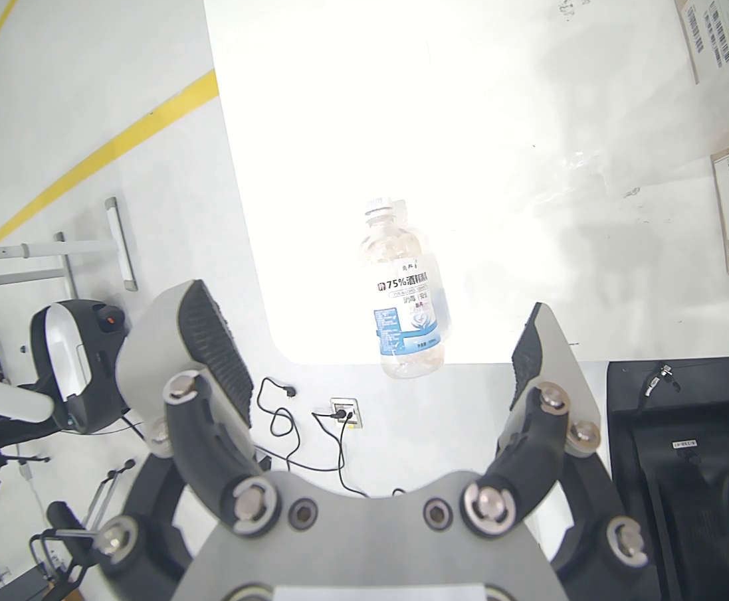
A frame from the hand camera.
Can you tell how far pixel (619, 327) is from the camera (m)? Around 0.27 m
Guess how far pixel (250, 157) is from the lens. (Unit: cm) Around 41 cm
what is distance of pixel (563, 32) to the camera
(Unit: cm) Around 24 cm
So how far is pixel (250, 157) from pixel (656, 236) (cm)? Around 45 cm
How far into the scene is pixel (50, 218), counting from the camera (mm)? Around 1928 mm
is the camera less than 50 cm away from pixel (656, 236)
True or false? True
